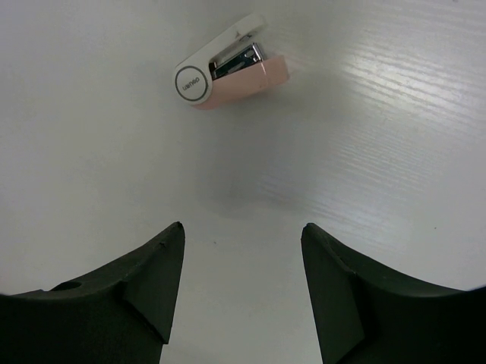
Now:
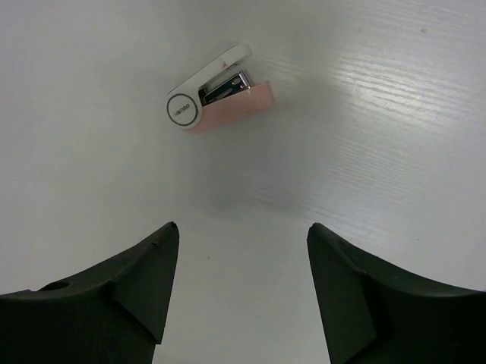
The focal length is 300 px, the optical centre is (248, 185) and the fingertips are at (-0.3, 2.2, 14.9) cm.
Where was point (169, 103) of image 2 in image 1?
[178, 76]
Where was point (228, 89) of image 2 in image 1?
[241, 62]
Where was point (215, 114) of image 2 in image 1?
[226, 89]
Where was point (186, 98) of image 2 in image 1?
[196, 71]
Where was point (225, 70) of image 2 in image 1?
[238, 41]
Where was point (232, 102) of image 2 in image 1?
[244, 76]
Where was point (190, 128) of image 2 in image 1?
[199, 104]
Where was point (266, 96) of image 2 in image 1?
[280, 71]
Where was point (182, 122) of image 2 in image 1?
[191, 97]
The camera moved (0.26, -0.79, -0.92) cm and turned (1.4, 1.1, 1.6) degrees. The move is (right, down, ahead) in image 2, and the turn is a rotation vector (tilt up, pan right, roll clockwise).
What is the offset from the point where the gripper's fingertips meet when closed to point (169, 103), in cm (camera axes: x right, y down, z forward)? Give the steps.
In image 1: (178, 76)
Lens distortion: small
Corrected for the turn = (178, 76) rotated by (-1.4, -1.1, -1.6) degrees = (170, 86)
Shift in y = 86 − 103 = -17 px
Pixels from centre = 86 − 185 = -99 px
Depth = (focal length × move down − pixels from centre × move ahead) / shift = (300 × (-0.79) − (-99) × (-0.92)) / (-17) = (-237 − 91.08) / (-17) = -328.08 / (-17) = 19.3 cm
Right of the camera = (x − centre x) × depth / focal length = (169 − 248) × 19.3 / 300 = -5.1 cm
Down from the camera = (y − centre y) × depth / focal length = (103 − 185) × 19.3 / 300 = -5.3 cm
From the fingertips = (right, down, depth) − fingertips = (-5.1, -5.3, 19.3) − (-0.3, 2.2, 14.9) = (-4.8, -7.5, 4.4) cm
Would the fingertips close on that exact spot? no
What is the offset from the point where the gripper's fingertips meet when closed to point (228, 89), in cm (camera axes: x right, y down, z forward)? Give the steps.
In image 1: (241, 62)
Lens distortion: small
Corrected for the turn = (241, 62) rotated by (-1.4, -1.1, -1.6) degrees = (232, 71)
Shift in y = 71 − 89 = -18 px
Pixels from centre = 71 − 185 = -114 px
Depth = (focal length × move down − pixels from centre × move ahead) / shift = (300 × (-0.79) − (-114) × (-0.92)) / (-18) = (-237 − 104.88) / (-18) = -341.88 / (-18) = 19.0 cm
Right of the camera = (x − centre x) × depth / focal length = (228 − 248) × 19.0 / 300 = -1.3 cm
Down from the camera = (y − centre y) × depth / focal length = (89 − 185) × 19.0 / 300 = -6.1 cm
From the fingertips = (right, down, depth) − fingertips = (-1.3, -6.1, 19.0) − (-0.3, 2.2, 14.9) = (-1.0, -8.3, 4.1) cm
Would the fingertips close on that exact spot? no
